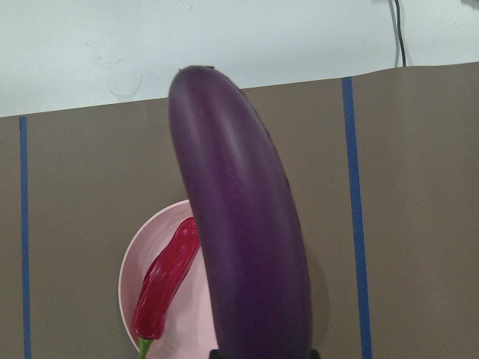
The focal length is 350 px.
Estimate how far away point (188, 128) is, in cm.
10.3
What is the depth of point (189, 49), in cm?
51.7
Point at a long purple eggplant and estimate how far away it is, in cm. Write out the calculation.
Pixel: (239, 247)
Endpoints: (196, 222), (294, 205)
Size in pixels = √((294 - 196)² + (222 - 205)²) = 99 px
Actual size ≈ 3.0 cm
Depth = focal length · actual size / size in pixels = 350 · 3.0 / 99 = 10.6 cm
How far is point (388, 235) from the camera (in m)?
0.358
